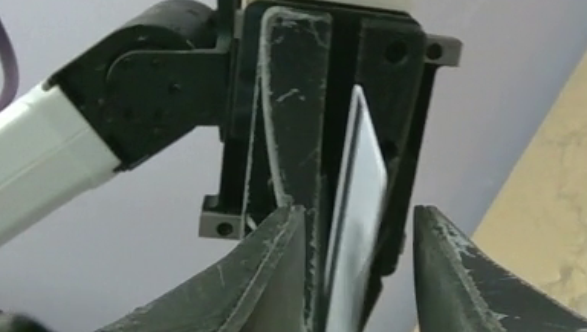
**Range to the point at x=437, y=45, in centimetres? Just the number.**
23

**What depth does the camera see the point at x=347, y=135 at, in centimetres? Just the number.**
21

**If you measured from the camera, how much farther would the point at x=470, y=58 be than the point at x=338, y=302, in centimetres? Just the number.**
54

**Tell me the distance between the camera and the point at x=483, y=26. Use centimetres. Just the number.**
73

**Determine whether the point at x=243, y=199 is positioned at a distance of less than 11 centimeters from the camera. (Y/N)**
N.

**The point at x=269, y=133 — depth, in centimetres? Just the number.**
21

